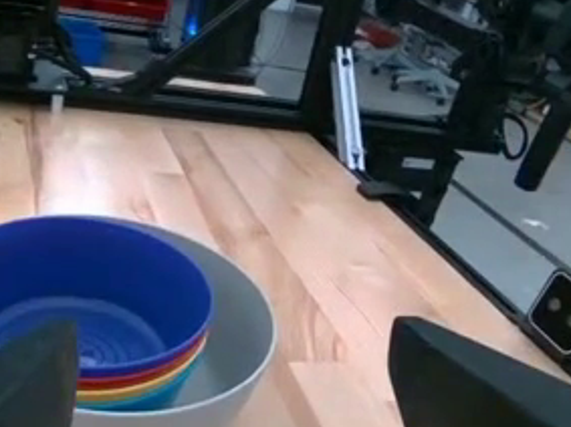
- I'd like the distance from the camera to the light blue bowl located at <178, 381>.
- 27.0 cm
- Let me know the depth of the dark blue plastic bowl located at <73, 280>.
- 32.5 cm
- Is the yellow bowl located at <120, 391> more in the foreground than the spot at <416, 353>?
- no
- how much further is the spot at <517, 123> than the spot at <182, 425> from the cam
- 68.5 cm
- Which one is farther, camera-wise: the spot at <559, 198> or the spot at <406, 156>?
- the spot at <559, 198>
